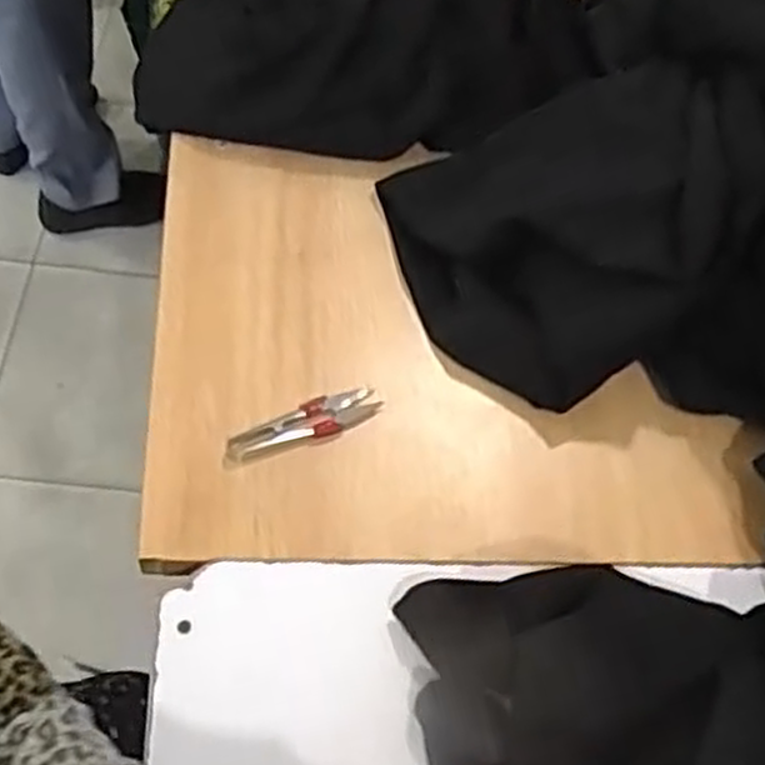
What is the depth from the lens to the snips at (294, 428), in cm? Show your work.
Edge pixels: (226, 443), (382, 402)
True size parallel to the image plane: about 10.3 cm
Apparent size = sqrt((382 - 226)^2 + (443 - 402)^2) = 161 px
Focal length: about 950 px
Distance from the camera = focal length * true size / apparent size = 950 * 10.3 / 161 = 60.8 cm
